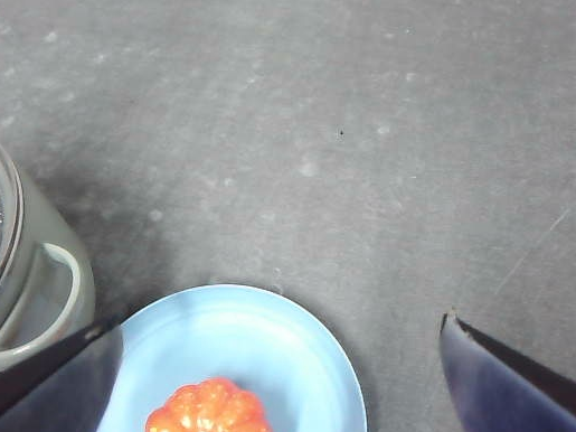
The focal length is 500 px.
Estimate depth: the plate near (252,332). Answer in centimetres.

37.4 cm

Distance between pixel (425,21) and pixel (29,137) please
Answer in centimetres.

44.6 cm

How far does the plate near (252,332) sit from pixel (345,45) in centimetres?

35.1 cm

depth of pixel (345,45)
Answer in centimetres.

56.9 cm

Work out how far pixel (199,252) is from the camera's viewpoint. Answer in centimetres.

42.3 cm

